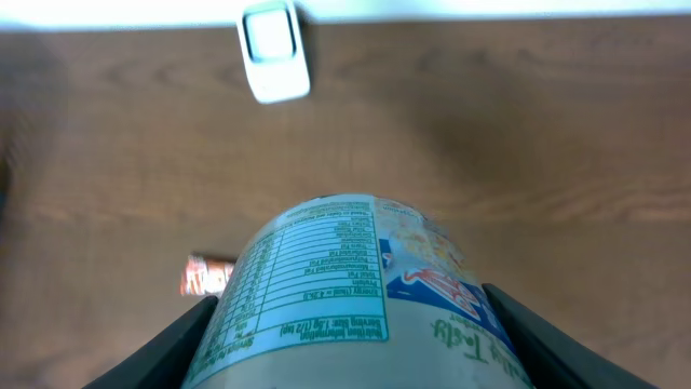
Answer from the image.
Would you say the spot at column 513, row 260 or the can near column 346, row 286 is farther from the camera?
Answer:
The spot at column 513, row 260 lies farther out.
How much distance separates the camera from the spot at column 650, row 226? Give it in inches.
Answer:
The depth is 19.3 in.
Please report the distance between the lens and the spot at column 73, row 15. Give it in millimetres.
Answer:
It's about 602 mm away.
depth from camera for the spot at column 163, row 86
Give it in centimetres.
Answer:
Somewhere near 59.6 cm.
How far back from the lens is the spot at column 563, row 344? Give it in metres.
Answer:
Maybe 0.064 m.
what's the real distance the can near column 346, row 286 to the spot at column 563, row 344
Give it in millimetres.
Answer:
Around 42 mm.
